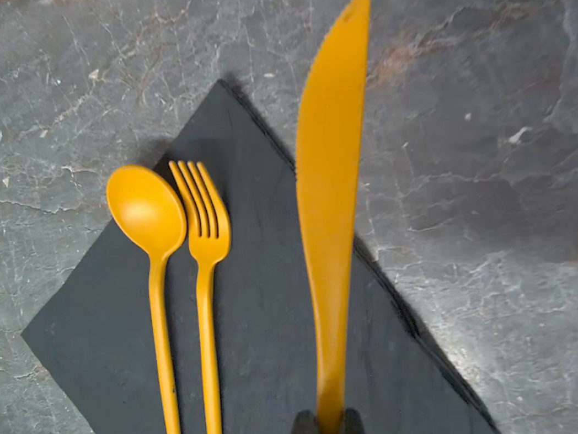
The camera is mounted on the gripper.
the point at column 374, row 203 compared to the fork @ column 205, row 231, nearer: point at column 374, row 203
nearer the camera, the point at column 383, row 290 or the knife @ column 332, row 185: knife @ column 332, row 185
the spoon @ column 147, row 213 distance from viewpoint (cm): 18.7
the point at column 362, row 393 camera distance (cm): 17.0
